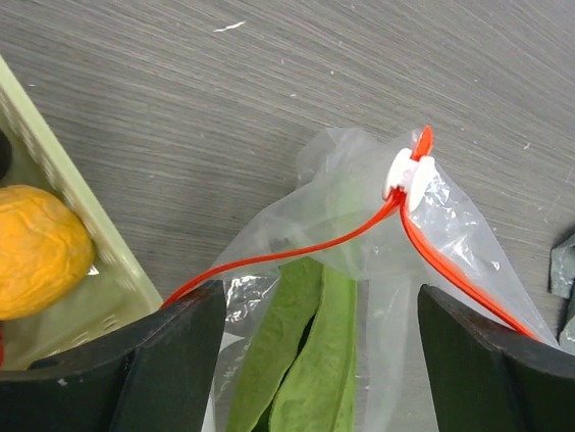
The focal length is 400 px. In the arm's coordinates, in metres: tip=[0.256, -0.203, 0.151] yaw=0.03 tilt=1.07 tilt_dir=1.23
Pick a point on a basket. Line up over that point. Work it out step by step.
Basket: at (116, 295)
Spot straight below the gripper: (210, 284)
Offset right in the image: about -0.055 m
Offset up in the image: about -0.005 m
Image right, in the arm's axes = (cos(yaw), sin(yaw)) = (cos(0.03), sin(0.03)) = (1.000, 0.030)
Image up, in the arm's axes = (-sin(yaw), cos(yaw)) = (-0.030, 1.000)
Move = offset right * image right + offset up * image up = -0.055 * (1.000, 0.030) + (-0.005) * (-0.030, 1.000) = (-0.055, -0.007) m
New position = tip + move = (0.256, -0.203) + (-0.055, -0.007) = (0.201, -0.210) m
Length of the move = sqrt((-0.055)^2 + (-0.007)^2) = 0.055 m
Lined up before the move (within 0.02 m)? 0.055 >= 0.02, so no
